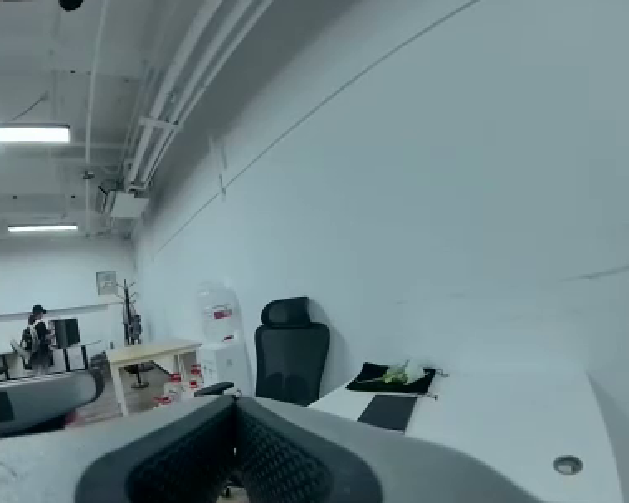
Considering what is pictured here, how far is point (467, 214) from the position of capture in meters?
0.950

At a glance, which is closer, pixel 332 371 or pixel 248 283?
pixel 332 371

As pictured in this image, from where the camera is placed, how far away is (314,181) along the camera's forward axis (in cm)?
142.2

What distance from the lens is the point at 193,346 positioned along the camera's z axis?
235.8cm

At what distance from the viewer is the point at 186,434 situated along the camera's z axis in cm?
6.1

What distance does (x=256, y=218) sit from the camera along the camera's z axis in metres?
1.763

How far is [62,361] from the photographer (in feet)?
9.400

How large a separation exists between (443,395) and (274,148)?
5.228ft

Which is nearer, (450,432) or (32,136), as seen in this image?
(450,432)

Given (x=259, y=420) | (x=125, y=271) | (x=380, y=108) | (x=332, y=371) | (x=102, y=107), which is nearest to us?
(x=259, y=420)

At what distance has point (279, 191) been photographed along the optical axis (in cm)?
160.9

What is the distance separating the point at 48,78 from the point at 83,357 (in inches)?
173.20

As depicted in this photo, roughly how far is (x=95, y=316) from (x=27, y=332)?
1771 millimetres

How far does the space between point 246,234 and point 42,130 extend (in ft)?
6.428

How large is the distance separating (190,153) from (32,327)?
341.1 centimetres

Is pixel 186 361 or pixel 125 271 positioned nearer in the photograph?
pixel 186 361

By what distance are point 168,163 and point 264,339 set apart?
2899mm

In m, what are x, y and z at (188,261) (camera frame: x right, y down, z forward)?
(-1.417, 0.098, 2.614)

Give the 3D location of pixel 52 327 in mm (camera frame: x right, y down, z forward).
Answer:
(-4167, 1202, 2540)

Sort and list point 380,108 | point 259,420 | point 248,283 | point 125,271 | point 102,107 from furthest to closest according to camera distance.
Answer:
point 125,271
point 102,107
point 248,283
point 380,108
point 259,420

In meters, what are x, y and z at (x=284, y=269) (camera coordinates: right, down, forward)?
(-0.184, 0.114, 1.587)

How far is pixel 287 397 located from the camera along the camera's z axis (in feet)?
4.162

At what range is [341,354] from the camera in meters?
1.302
